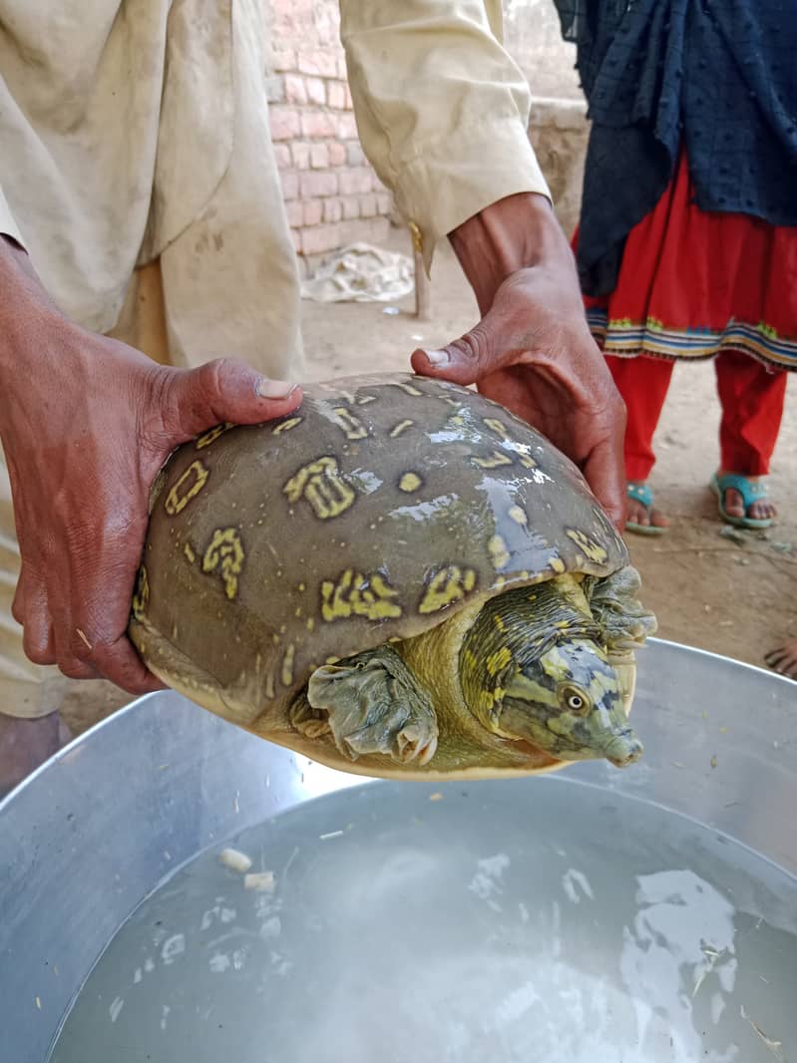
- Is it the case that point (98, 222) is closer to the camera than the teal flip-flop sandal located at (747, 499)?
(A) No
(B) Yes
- (B) Yes
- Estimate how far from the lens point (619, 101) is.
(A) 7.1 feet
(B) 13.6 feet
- (A) 7.1 feet
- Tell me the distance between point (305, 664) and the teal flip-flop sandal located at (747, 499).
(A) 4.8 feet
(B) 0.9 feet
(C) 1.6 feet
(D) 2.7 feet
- (A) 4.8 feet
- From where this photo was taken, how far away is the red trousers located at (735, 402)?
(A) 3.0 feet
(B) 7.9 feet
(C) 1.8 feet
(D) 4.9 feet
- (B) 7.9 feet
